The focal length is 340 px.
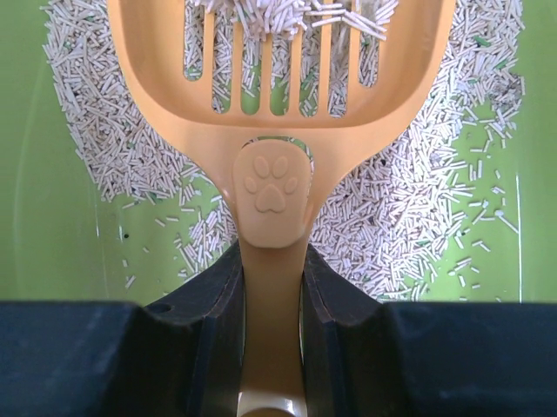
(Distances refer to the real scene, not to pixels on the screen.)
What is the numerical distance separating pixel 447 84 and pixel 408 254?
0.091 metres

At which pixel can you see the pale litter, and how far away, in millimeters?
(418, 226), 181 millimeters

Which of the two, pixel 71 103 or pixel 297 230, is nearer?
pixel 297 230

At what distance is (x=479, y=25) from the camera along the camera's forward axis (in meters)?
0.170

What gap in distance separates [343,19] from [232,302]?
107mm

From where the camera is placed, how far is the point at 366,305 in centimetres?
8.0

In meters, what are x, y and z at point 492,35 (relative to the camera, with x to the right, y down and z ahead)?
(0.108, -0.088, 0.172)

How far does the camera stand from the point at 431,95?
0.174 meters

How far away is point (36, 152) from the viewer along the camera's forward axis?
0.514 feet

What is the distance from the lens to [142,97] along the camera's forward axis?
0.346 feet

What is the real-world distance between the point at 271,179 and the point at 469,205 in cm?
13.2

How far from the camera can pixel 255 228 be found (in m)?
0.103

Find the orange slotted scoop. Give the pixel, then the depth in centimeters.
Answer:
(278, 78), 13.9 centimeters

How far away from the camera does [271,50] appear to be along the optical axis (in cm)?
12.8

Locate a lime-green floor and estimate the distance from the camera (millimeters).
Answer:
(52, 200), 165 millimeters

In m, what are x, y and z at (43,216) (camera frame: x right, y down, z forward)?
(-0.112, 0.004, 0.161)

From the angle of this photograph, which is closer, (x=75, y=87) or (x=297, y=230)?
(x=297, y=230)

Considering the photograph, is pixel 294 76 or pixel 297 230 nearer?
pixel 297 230

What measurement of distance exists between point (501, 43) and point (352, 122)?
120 millimetres

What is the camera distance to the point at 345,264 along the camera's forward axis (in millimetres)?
182
